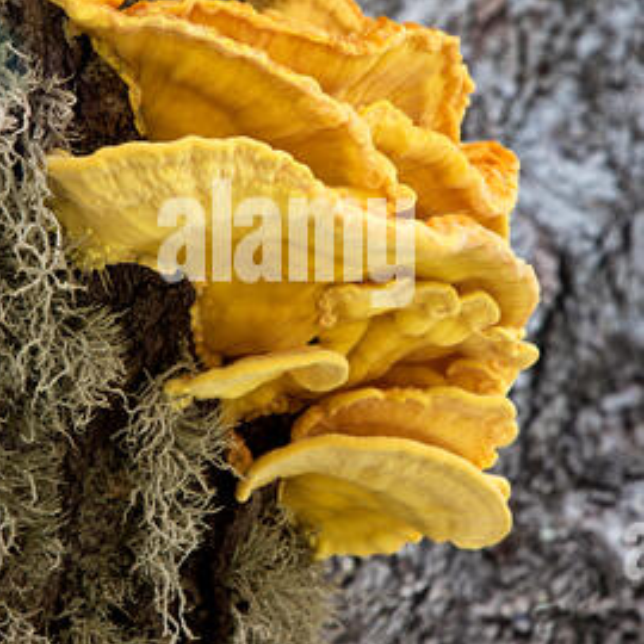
Euclidean the shelf fungus cluster at <358, 170>–the fungus cap at <397, 480>: 17 cm.
